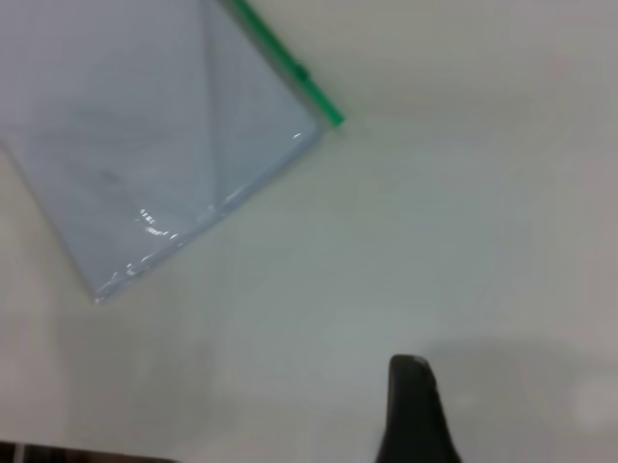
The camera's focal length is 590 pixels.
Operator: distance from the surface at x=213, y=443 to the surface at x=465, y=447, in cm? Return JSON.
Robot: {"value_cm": 17.5}
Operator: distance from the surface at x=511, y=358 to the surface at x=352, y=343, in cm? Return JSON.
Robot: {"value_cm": 10.8}
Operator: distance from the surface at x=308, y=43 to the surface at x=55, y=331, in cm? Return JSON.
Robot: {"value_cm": 30.1}
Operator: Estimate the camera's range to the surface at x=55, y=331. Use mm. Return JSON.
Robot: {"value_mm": 455}
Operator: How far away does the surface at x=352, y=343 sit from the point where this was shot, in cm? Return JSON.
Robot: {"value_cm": 42.1}
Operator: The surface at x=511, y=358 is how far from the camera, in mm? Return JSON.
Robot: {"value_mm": 405}
